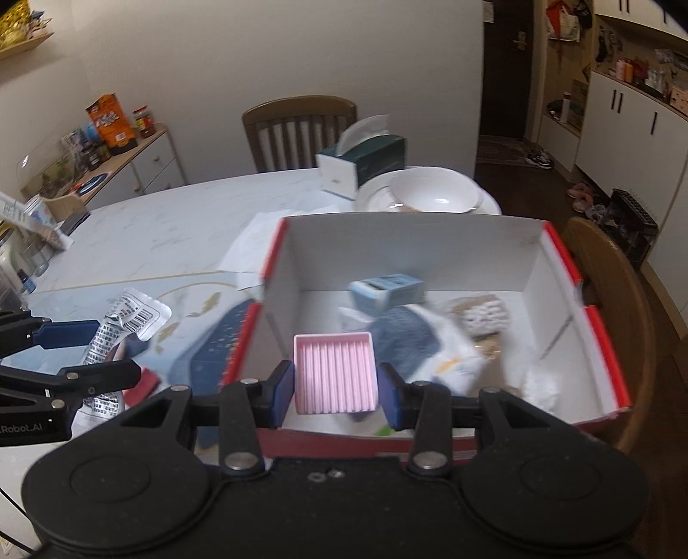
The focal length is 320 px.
1. When you look at this picture and think about how far things are from the camera, which would you say is nearer, the spot at pixel 541,157 or the spot at pixel 322,315?
The spot at pixel 322,315
2. When you look at this picture and think about how far things are from the camera, which would you say is nearer, the spot at pixel 487,176 or the spot at pixel 496,275?
The spot at pixel 496,275
3. When you look at this picture and think about how far things are from the camera, which would you say is nearer, the spot at pixel 380,274 or the spot at pixel 324,196?
The spot at pixel 380,274
4. distance camera the spot at pixel 531,177
Roughly 200.9 cm
